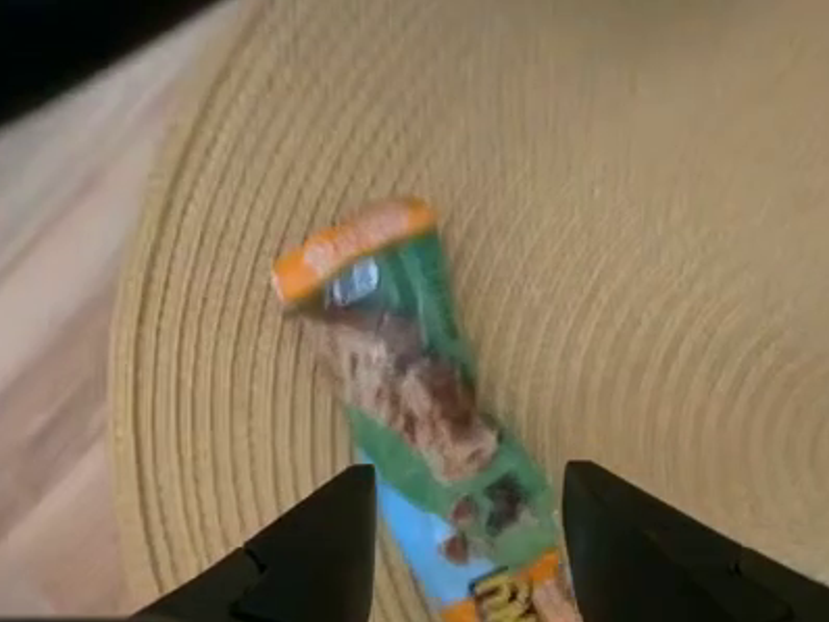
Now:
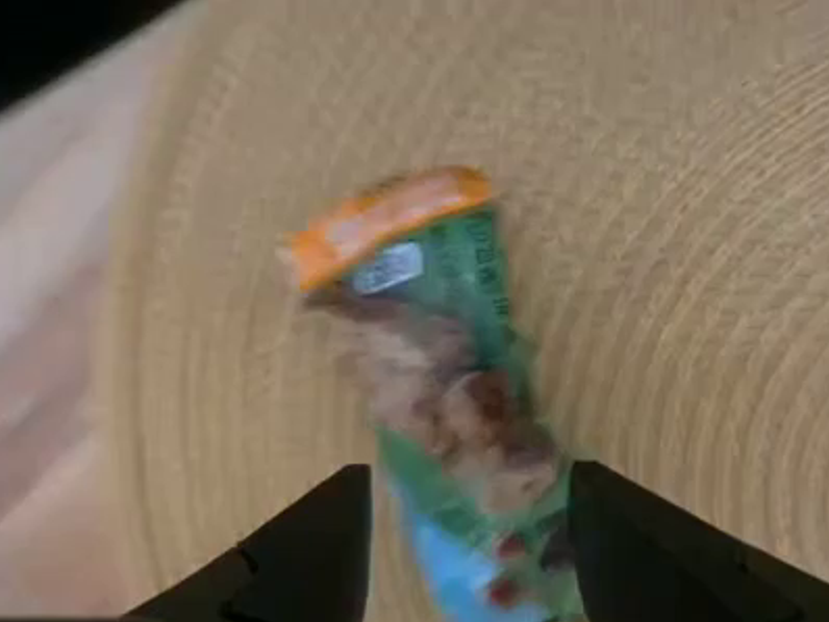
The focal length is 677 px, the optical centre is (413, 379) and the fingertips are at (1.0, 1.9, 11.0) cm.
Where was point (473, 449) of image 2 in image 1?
[426, 424]
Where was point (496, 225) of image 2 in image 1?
[441, 244]
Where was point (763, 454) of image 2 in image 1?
[670, 427]
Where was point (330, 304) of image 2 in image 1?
[308, 313]
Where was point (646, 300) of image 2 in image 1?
[565, 306]
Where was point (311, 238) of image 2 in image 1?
[293, 261]
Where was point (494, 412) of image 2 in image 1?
[442, 394]
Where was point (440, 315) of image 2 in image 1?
[396, 316]
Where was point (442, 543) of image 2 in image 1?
[405, 506]
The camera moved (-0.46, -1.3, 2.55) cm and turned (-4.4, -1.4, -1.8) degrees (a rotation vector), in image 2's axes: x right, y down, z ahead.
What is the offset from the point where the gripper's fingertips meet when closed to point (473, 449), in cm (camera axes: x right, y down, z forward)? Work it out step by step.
In image 1: (426, 424)
Lens distortion: small
Corrected for the turn = (426, 424) rotated by (4.4, 1.4, 1.8) degrees = (442, 373)
Parallax in y = 373 - 449 = -76 px
Pixels from centre = 373 - 379 = -6 px
Depth = (focal length × move down - pixels from centre × move ahead) / parallax = (677 × (-1.3) - (-6) × 2.55) / (-76) = (-880.1 - (-15.3)) / (-76) = -864.8 / (-76) = 11.4 cm
Right of the camera = (x - centre x) × depth / focal length = (473 - 413) × 11.4 / 677 = 1.0 cm
Down from the camera = (y - centre y) × depth / focal length = (449 - 379) × 11.4 / 677 = 1.2 cm
Offset = (right, down, depth) - fingertips = (1.0, 1.2, 11.4) - (1.0, 1.9, 11.0) = (0.0, -0.7, 0.4) cm
Between the fingers? maybe
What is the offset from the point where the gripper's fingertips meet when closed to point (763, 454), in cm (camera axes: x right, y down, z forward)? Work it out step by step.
In image 1: (670, 427)
Lens distortion: small
Corrected for the turn = (670, 427) rotated by (4.4, 1.4, 1.8) degrees = (687, 384)
Parallax in x = 687 - 763 = -76 px
Pixels from centre = 687 - 413 = 274 px
Depth = (focal length × move right - pixels from centre × move ahead) / parallax = (677 × (-0.46) - 274 × 2.55) / (-76) = (-311.42 - 698.7) / (-76) = -1010.12 / (-76) = 13.3 cm
Right of the camera = (x - centre x) × depth / focal length = (763 - 413) × 13.3 / 677 = 6.9 cm
Down from the camera = (y - centre y) × depth / focal length = (454 - 379) × 13.3 / 677 = 1.5 cm
Offset = (right, down, depth) - fingertips = (6.9, 1.5, 13.3) - (1.0, 1.9, 11.0) = (5.9, -0.4, 2.3) cm
Between the fingers? no
